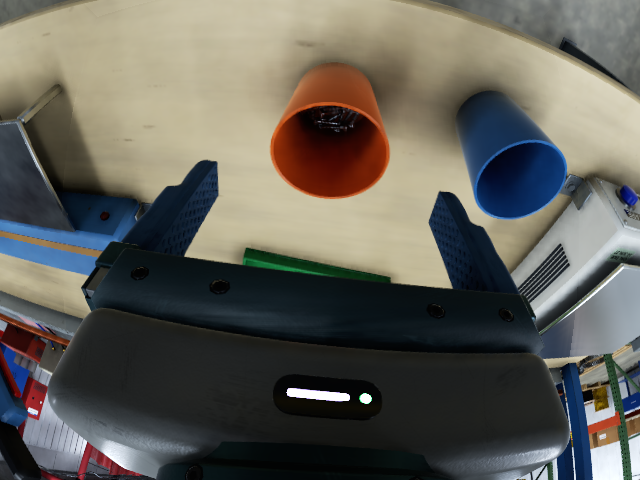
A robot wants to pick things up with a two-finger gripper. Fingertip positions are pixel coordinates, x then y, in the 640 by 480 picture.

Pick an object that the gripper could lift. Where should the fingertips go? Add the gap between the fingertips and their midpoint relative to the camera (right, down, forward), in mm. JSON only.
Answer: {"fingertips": [[460, 184], [556, 129]], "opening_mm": 90, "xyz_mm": [142, -62, 215]}

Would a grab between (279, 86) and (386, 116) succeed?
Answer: Yes

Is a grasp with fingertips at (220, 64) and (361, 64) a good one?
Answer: No

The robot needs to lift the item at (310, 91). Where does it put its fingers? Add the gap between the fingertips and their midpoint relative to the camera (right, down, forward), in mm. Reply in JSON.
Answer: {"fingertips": [[278, 96], [390, 107]], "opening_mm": 90, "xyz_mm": [12, -110, 245]}

